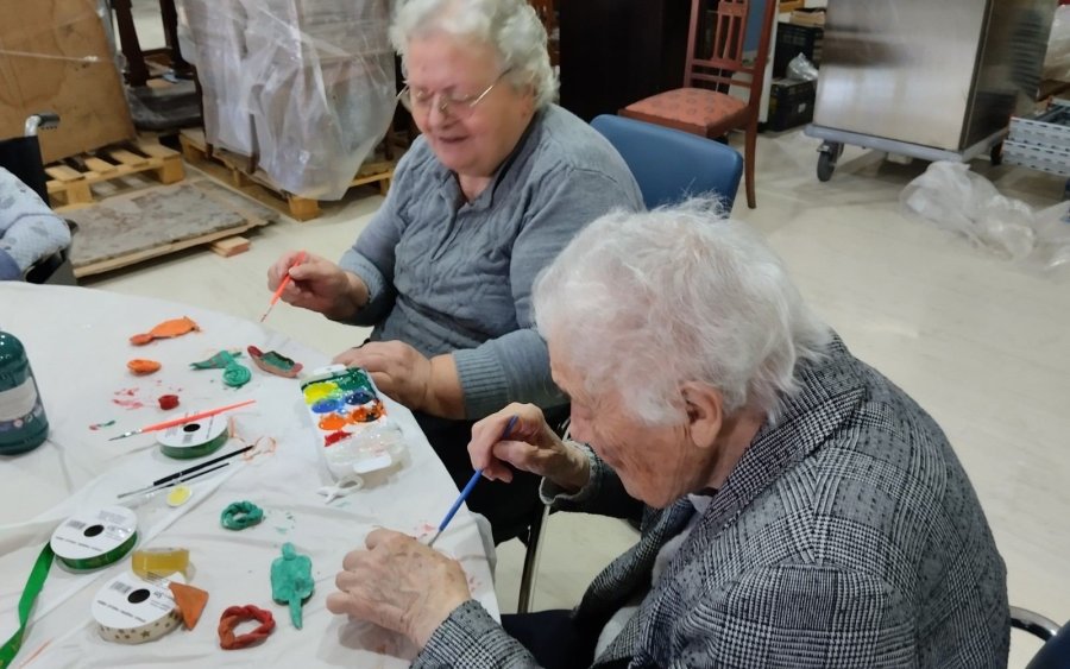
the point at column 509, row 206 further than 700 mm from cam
Yes
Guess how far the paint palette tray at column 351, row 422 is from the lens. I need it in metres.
1.500 m
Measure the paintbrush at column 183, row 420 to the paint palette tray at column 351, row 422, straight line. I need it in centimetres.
18.5 cm
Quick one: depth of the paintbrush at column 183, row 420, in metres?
1.518 m
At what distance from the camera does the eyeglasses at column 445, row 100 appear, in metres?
1.710 m
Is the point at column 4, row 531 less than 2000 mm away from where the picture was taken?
Yes
